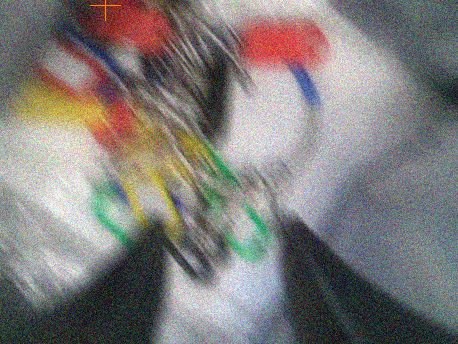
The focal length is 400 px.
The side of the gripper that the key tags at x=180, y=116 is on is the left.
